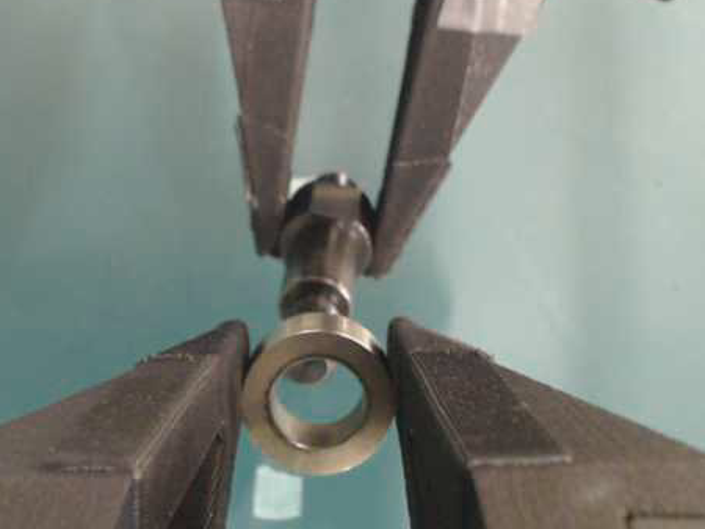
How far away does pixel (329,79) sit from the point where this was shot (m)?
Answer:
0.283 m
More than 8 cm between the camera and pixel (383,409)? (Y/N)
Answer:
Y
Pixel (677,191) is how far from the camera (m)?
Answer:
0.295 m
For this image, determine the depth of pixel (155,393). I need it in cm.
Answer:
10.5 cm
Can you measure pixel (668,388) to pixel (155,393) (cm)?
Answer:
19.8 cm
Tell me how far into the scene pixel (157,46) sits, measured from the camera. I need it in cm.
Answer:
28.0 cm
